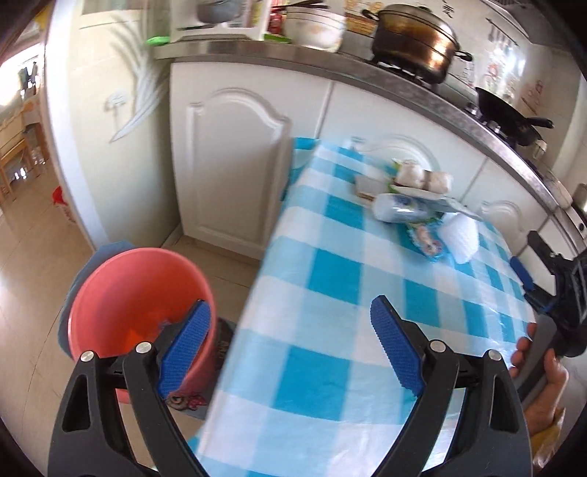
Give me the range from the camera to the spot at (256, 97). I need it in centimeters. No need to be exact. 42 centimeters
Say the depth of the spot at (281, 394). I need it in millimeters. 139 millimeters
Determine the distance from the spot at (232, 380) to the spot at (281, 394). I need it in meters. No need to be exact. 0.04 meters
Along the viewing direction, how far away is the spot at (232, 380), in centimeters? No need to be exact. 14 centimeters
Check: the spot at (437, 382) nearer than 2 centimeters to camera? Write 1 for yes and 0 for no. 0
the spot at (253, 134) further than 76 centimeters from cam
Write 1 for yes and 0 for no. 0
